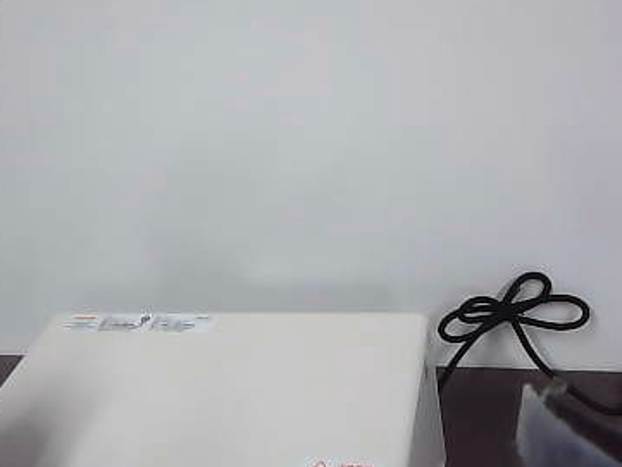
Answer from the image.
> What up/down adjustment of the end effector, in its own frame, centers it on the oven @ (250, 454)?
Move the gripper 25.1 cm down.
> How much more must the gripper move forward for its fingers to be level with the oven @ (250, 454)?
Estimated 34.4 cm.
